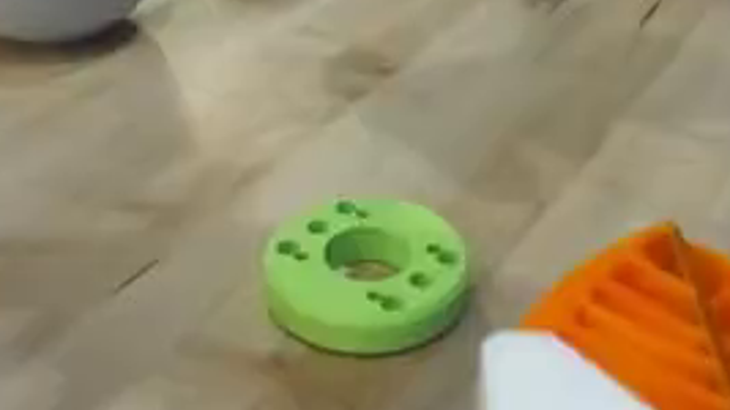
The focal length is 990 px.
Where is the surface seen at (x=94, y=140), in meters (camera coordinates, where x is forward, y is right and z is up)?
(0.539, -0.142, 0.034)

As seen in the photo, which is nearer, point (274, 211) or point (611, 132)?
point (274, 211)

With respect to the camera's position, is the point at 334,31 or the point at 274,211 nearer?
the point at 274,211

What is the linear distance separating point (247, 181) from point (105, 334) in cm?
12.1

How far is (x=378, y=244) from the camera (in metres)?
0.441

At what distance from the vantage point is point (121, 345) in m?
0.411

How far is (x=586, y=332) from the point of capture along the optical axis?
0.147 metres

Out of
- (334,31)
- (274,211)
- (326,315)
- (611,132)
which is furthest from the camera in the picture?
(334,31)

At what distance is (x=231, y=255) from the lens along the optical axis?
0.458 m

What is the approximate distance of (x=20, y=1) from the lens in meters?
0.579

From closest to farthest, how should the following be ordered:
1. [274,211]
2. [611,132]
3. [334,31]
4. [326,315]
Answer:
[326,315] → [274,211] → [611,132] → [334,31]

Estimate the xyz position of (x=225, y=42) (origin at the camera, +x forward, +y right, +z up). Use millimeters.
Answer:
(632, -86, 102)

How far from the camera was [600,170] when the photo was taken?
51.1 centimetres

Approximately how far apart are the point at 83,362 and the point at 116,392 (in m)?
0.024

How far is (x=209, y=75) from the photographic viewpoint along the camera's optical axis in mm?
598

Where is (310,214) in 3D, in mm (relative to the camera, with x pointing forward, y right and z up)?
(447, -24, -4)

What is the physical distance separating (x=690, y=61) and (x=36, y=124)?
0.388 m

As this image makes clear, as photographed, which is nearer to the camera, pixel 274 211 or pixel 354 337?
pixel 354 337

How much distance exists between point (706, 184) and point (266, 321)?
23.9 centimetres

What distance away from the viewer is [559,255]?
0.456 m

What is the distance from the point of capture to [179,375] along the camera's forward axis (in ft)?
1.297

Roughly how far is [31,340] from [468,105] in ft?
0.890

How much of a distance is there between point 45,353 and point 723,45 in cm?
45.3
